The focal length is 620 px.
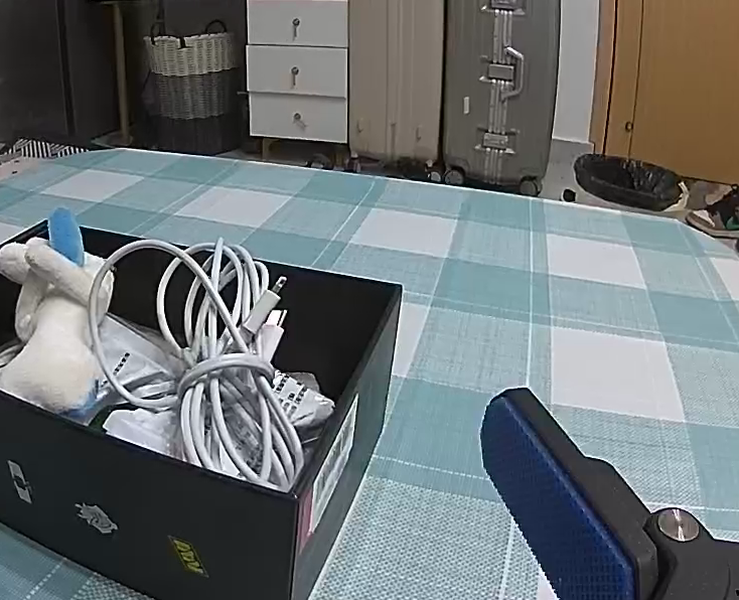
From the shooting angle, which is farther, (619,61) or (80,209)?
(619,61)

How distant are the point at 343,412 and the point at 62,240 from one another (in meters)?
0.139

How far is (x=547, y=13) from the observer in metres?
1.608

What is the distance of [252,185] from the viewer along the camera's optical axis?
0.552 m

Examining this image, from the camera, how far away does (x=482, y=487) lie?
25.0 cm

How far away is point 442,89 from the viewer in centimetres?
183.3

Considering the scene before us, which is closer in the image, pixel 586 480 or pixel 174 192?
pixel 586 480

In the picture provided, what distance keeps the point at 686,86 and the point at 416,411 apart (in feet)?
7.486

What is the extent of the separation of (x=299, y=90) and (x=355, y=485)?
6.087 feet

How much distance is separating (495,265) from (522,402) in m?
0.339

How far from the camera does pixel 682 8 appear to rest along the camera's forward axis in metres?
1.906

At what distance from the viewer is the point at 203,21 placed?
2.231 meters

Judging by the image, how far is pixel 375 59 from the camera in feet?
5.938

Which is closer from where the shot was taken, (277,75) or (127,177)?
(127,177)

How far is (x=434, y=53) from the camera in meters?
1.762

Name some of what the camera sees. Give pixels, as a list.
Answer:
- coiled white cable (241, 382)

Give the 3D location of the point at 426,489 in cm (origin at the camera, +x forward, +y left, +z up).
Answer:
(24.7, -2.6, -7.8)

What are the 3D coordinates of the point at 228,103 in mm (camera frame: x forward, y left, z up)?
(2070, 489, 696)
